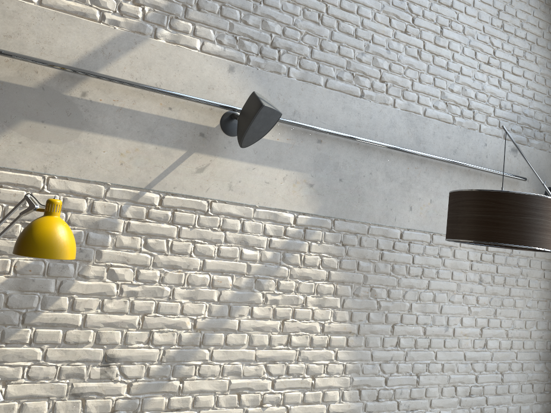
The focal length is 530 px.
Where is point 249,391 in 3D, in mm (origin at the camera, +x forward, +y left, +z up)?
(2975, 141, -1011)

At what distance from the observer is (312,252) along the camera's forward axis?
3.15 metres

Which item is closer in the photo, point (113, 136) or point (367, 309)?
point (113, 136)

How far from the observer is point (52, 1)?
2.46m

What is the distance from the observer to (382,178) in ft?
11.1

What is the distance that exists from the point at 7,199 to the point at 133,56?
0.91 m

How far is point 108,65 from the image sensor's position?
259cm

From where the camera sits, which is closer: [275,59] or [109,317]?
[109,317]

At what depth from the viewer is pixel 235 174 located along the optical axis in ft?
9.55

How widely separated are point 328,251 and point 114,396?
1391 mm

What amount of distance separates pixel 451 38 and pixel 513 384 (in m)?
2.59

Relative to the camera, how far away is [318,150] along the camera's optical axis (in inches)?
125

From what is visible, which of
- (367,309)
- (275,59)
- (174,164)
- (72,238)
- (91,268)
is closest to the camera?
(72,238)

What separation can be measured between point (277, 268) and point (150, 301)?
73 centimetres

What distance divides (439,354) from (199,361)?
5.61ft

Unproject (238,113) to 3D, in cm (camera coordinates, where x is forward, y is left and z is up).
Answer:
(291, 21, 52)

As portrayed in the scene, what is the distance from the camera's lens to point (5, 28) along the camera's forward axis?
2.37 metres

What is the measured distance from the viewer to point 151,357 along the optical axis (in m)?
2.71

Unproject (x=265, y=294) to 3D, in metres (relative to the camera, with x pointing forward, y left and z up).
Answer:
(3.01, 0.06, -0.49)

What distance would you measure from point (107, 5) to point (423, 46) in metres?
2.13

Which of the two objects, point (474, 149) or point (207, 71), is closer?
point (207, 71)

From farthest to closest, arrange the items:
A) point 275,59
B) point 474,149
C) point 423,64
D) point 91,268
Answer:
point 474,149 → point 423,64 → point 275,59 → point 91,268

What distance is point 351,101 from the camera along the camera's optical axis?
3.28 metres
